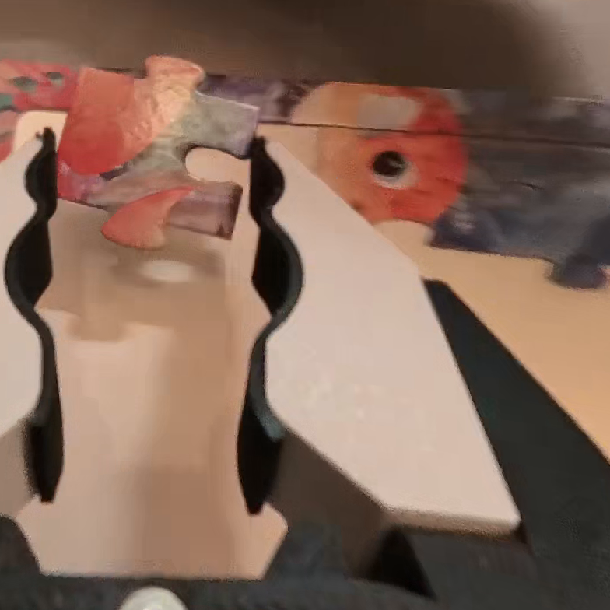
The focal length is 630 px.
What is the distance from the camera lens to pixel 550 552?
0.071m

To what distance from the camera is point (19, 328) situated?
0.078m

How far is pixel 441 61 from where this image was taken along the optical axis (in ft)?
0.650

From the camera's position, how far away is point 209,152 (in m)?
0.153

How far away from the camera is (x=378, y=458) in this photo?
0.075m

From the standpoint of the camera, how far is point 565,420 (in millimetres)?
84
